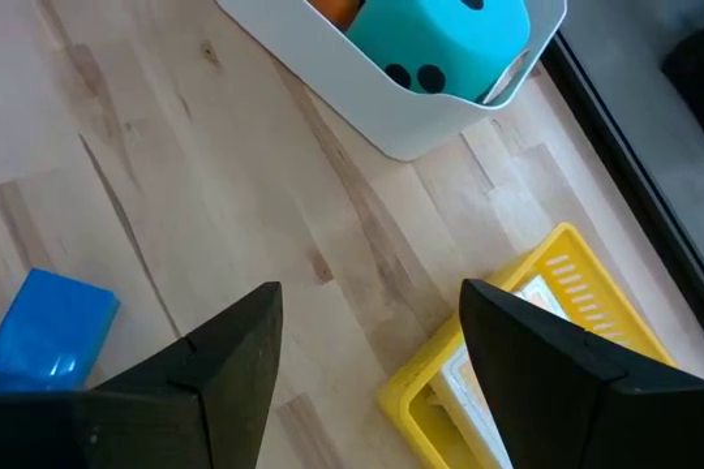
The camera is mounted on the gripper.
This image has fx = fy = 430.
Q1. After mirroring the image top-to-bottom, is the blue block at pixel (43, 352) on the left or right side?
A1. left

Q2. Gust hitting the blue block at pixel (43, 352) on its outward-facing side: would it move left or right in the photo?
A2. right

